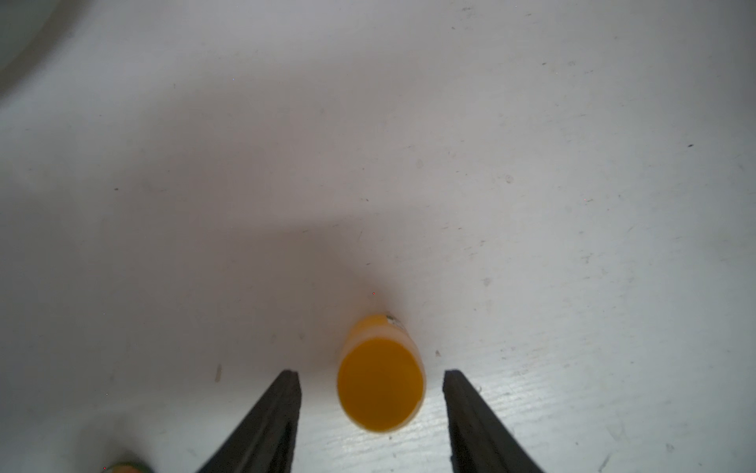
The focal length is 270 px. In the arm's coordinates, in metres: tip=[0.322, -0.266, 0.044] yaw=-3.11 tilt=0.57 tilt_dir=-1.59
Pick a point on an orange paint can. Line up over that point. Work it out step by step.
Orange paint can: pixel (380, 389)
Going straight down, the gripper lands at: (373, 380)
Error right in the image ≈ 0.003 m
Error up in the image ≈ -0.003 m
Image right, in the arm's axes = (cos(yaw), sin(yaw)) = (cos(-3.11), sin(-3.11)) = (-1.000, -0.032)
Image up, in the arm's axes = (-sin(yaw), cos(yaw)) = (0.032, -1.000)
Move = error right × image right + error up × image up = 0.003 × (-1.000, -0.032) + (-0.003) × (0.032, -1.000) = (-0.003, 0.003) m
New position = tip + move = (0.322, -0.266) + (-0.003, 0.003) = (0.319, -0.263) m
Length of the move = √((-0.003)² + 0.003²) = 0.004 m
Lined up already (within 0.02 m)? 0.004 < 0.02, so yes
